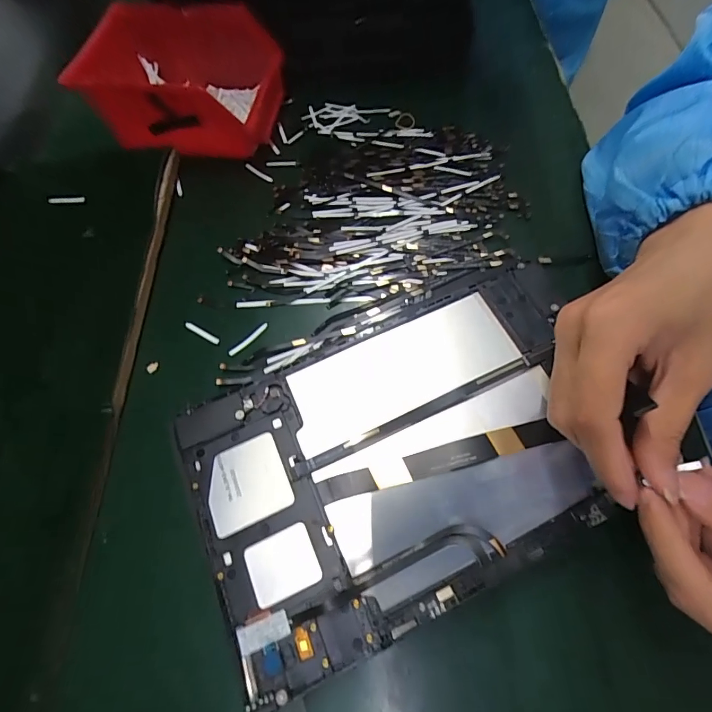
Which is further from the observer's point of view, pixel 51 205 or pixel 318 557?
pixel 51 205

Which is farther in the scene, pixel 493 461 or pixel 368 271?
pixel 368 271

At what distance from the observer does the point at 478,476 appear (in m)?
0.22

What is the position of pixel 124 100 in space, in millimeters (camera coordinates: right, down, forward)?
(-177, -197, 335)

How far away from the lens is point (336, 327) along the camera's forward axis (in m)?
0.29

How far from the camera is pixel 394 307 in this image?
0.29 m

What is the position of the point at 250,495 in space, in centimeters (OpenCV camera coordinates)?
(-5.4, 7.3, 22.6)

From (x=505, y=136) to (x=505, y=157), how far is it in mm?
28

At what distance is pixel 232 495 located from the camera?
227 millimetres

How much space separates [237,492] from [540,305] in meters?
0.20

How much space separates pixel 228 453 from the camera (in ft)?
0.78

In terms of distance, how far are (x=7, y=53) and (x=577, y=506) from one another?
1221mm

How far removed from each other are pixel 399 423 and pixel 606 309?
0.379 ft

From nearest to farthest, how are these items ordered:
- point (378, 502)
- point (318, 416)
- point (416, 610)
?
point (416, 610), point (378, 502), point (318, 416)

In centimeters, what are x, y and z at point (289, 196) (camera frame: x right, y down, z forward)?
(-5.4, -13.2, 35.1)

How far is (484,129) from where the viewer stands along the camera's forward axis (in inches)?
14.06

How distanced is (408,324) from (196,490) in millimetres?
151

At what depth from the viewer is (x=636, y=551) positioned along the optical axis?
0.19 meters

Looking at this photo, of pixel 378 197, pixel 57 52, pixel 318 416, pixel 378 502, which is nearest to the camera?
pixel 378 502

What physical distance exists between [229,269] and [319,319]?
0.272 ft

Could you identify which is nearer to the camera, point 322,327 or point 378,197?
point 322,327

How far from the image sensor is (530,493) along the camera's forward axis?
0.21 m

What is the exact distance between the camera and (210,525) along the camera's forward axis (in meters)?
0.22
